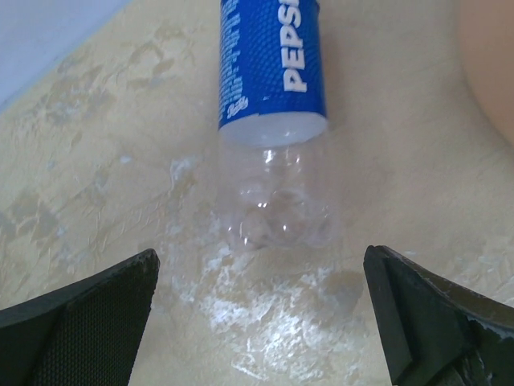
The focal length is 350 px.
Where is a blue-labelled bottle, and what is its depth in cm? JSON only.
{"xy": [276, 199], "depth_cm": 21.9}
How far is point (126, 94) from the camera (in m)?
0.26
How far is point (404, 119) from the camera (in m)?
0.20
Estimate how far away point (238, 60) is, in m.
0.18
